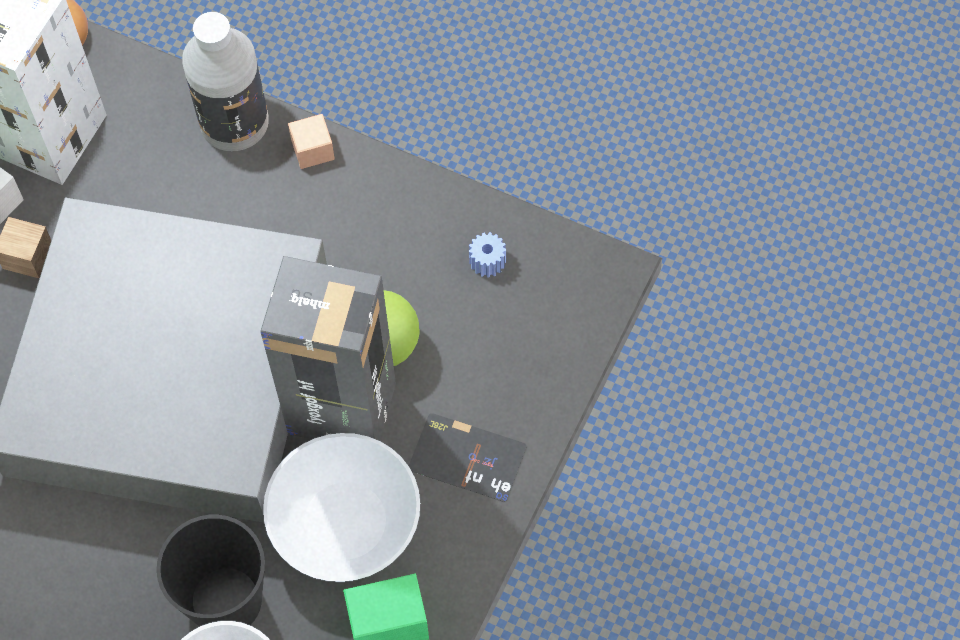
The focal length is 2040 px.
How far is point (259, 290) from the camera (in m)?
1.682
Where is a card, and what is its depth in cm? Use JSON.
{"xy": [467, 457], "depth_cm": 168.1}
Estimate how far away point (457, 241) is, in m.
1.766
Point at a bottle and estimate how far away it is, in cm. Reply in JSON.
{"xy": [225, 84], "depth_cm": 171.0}
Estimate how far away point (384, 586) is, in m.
1.583
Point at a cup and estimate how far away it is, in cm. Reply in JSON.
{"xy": [213, 570], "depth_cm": 163.9}
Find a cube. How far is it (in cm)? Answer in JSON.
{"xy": [311, 141], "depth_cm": 177.4}
